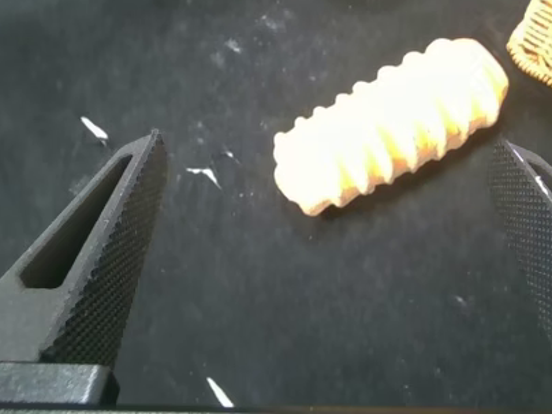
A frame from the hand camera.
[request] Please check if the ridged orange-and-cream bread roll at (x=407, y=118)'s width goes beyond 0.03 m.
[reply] yes
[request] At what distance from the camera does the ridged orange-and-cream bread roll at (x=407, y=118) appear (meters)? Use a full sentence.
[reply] The ridged orange-and-cream bread roll at (x=407, y=118) appears at a camera distance of 0.247 m.
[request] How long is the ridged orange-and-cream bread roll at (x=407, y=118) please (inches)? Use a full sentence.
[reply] The longest visible dimension of the ridged orange-and-cream bread roll at (x=407, y=118) is 5.7 in.
